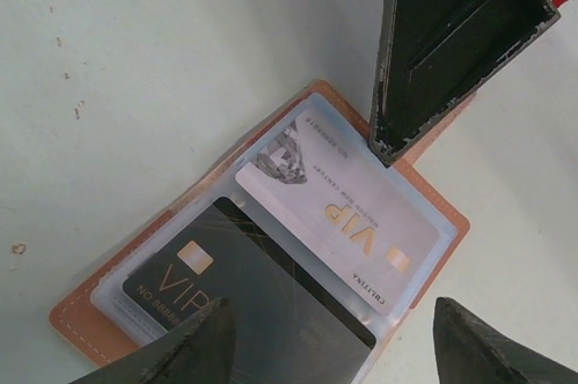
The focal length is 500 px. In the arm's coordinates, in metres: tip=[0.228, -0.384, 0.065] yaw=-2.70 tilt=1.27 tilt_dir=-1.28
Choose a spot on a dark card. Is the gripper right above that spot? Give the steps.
Dark card: at (304, 340)
Where the gripper would land: (284, 334)
Error right in the picture ≈ 0.008 m
Error up in the picture ≈ -0.002 m
Picture right, in the arm's axes = (cos(yaw), sin(yaw)) = (cos(-2.70), sin(-2.70)) = (-0.904, -0.427)
Picture up, in the arm's axes = (-sin(yaw), cos(yaw)) = (0.427, -0.904)
Move = error right · picture right + error up · picture up = 0.008 · (-0.904, -0.427) + (-0.002) · (0.427, -0.904) = (-0.008, -0.002) m
Goal = tip + move = (0.228, -0.384) + (-0.008, -0.002) = (0.220, -0.386) m
Length of the move = √((-0.008)² + (-0.002)²) = 0.008 m
Lined up (within 0.02 m)? 0.008 < 0.02, so yes
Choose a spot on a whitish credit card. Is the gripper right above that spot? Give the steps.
Whitish credit card: at (330, 196)
Where the gripper would land: (284, 334)
Error right in the picture ≈ 0.019 m
Error up in the picture ≈ 0.062 m
Picture right, in the arm's axes = (cos(yaw), sin(yaw)) = (cos(-2.70), sin(-2.70)) = (-0.904, -0.427)
Picture up, in the arm's axes = (-sin(yaw), cos(yaw)) = (0.427, -0.904)
Move = error right · picture right + error up · picture up = 0.019 · (-0.904, -0.427) + 0.062 · (0.427, -0.904) = (0.009, -0.064) m
Goal = tip + move = (0.228, -0.384) + (0.009, -0.064) = (0.237, -0.448) m
Length of the move = √(0.009² + (-0.064)²) = 0.065 m
Lined up (within 0.02 m)? 0.065 ≥ 0.02, so no
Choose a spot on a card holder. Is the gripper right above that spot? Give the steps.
Card holder: at (85, 324)
Where the gripper would land: (284, 334)
Error right in the picture ≈ -0.068 m
Error up in the picture ≈ 0.000 m
Picture right, in the arm's axes = (cos(yaw), sin(yaw)) = (cos(-2.70), sin(-2.70)) = (-0.904, -0.427)
Picture up, in the arm's axes = (-sin(yaw), cos(yaw)) = (0.427, -0.904)
Move = error right · picture right + error up · picture up = -0.068 · (-0.904, -0.427) + 0.000 · (0.427, -0.904) = (0.061, 0.029) m
Goal = tip + move = (0.228, -0.384) + (0.061, 0.029) = (0.289, -0.355) m
Length of the move = √(0.061² + 0.029²) = 0.068 m
Lined up (within 0.02 m)? 0.068 ≥ 0.02, so no
